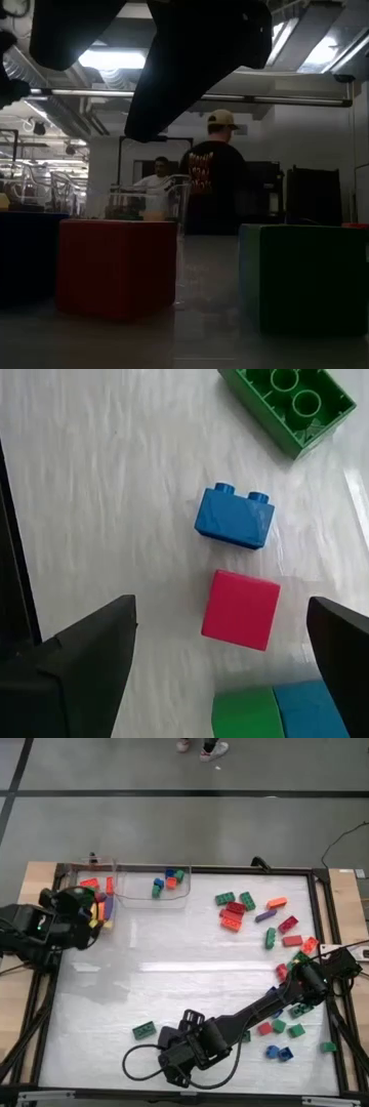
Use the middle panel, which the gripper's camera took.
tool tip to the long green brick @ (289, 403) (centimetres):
10.9
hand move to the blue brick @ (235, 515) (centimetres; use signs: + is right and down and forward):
0.7, -2.1, 4.5
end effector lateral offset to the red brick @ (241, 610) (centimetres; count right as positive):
1.0
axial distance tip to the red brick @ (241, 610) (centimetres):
3.1
